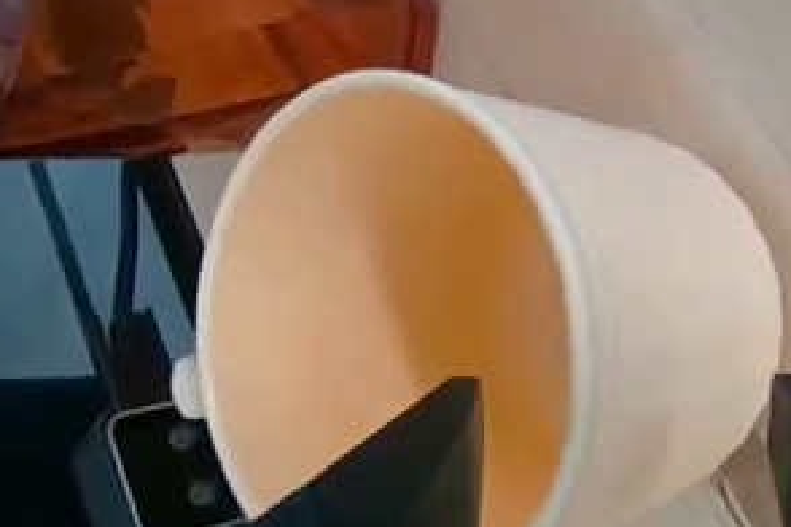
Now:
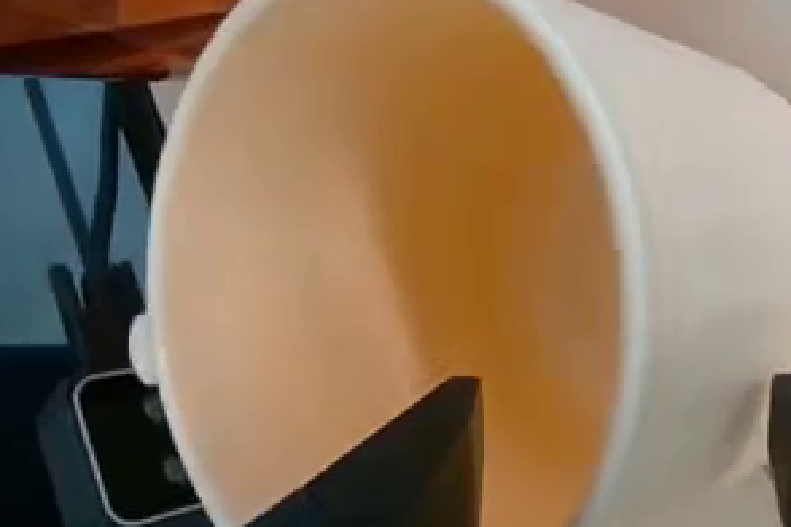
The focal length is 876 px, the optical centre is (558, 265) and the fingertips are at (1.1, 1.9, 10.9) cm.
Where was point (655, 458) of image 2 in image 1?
[607, 468]
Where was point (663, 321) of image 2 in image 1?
[605, 357]
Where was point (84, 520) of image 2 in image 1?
out of view
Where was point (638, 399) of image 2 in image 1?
[587, 421]
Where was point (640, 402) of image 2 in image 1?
[589, 424]
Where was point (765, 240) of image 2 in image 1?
[693, 289]
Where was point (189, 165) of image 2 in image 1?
[232, 238]
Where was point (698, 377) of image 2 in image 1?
[639, 402]
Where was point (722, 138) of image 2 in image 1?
[657, 211]
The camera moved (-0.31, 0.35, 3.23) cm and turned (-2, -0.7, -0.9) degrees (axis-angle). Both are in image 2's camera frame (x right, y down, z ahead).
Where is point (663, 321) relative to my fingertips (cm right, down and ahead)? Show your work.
In image 1: (605, 357)
Lens distortion: small
Without the rotation = (605, 357) rotated by (2, 0.7, 0.9) degrees = (614, 327)
Shift in x = 614 - 663 = -49 px
Pixels from centre = 614 - 558 = 56 px
Depth = (focal length · move right - pixels from centre · move ahead) / shift = (876 · (-0.31) - 56 · 3.23) / (-49) = (-271.56 - 180.88) / (-49) = -452.44 / (-49) = 9.2 cm
Right of the camera = (x - centre x) · depth / focal length = (663 - 558) · 9.2 / 876 = 1.1 cm
Down from the camera = (y - centre y) · depth / focal length = (321 - 265) · 9.2 / 876 = 0.6 cm
Offset = (right, down, depth) - fingertips = (1.1, 0.6, 9.2) - (1.1, 1.9, 10.9) = (0.0, -1.3, -1.7) cm
Is that point where the fingertips would close? maybe
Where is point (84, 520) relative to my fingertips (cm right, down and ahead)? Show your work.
In image 1: out of view, so can't triangulate
Depth ≈ 22.2 cm
Right of the camera = (x - centre x) · depth / focal length = (84 - 558) · 22.2 / 876 = -12.0 cm
Down from the camera = (y - centre y) · depth / focal length = (520 - 265) · 22.2 / 876 = 6.5 cm
Offset = (right, down, depth) - fingertips = (-12.0, 6.5, 22.2) - (1.1, 1.9, 10.9) = (-13.1, 4.6, 11.3) cm
Is that point where the fingertips would close? no
